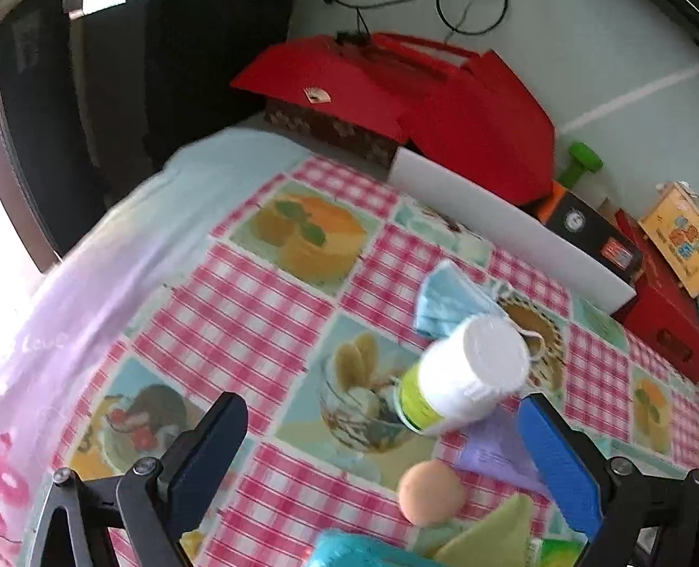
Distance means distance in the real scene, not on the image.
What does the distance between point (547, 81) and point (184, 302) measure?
2.261 feet

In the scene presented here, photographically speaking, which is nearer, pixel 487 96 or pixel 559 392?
pixel 559 392

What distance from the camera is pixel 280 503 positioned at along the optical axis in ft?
0.60

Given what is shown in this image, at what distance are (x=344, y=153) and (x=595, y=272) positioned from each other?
0.46 meters

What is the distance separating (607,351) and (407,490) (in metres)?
0.32

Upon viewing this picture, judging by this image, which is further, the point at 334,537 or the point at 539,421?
the point at 334,537

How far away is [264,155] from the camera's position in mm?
382

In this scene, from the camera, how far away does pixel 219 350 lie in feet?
0.77

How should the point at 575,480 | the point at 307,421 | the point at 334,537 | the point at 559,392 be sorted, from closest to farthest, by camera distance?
the point at 575,480 → the point at 334,537 → the point at 307,421 → the point at 559,392

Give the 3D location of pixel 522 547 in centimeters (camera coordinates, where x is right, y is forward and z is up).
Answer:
(13.5, 17.7, -21.3)

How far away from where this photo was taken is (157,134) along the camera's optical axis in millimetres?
468

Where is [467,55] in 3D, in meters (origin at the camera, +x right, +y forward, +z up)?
(0.184, 0.435, 0.385)

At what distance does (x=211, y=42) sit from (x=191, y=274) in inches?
16.26

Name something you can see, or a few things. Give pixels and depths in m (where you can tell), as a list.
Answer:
- green cloth (491, 537): 0.180 m
- beige puff (431, 494): 0.192 m
- black cabinet (111, 65)
- blue face mask (447, 298): 0.289 m
- white bottle (464, 375): 0.163 m

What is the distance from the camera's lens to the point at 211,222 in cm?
30.2

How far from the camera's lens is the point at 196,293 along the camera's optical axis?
0.26 metres

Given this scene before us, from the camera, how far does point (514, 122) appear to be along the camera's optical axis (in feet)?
1.29

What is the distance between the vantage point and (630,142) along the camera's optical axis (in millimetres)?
451
